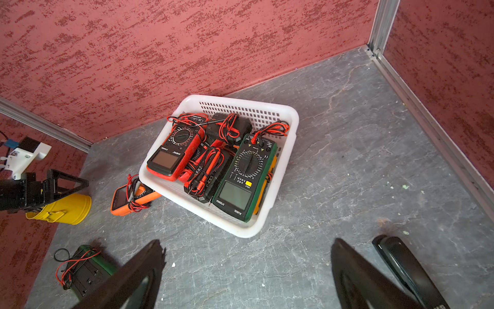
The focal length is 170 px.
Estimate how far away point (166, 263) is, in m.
0.42
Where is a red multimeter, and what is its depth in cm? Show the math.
Location: (167, 162)
Edges: (162, 177), (193, 113)
Size in pixels = sqrt((193 - 162)**2 + (177 - 113)**2) = 71 px
Physical size ~ 18.1 cm
Depth = focal length * physical size / size in pixels = 170 * 18.1 / 71 = 43.3 cm
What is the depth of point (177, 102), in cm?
66.4
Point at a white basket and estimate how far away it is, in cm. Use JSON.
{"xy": [263, 113], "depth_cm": 41.3}
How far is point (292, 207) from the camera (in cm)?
38.4
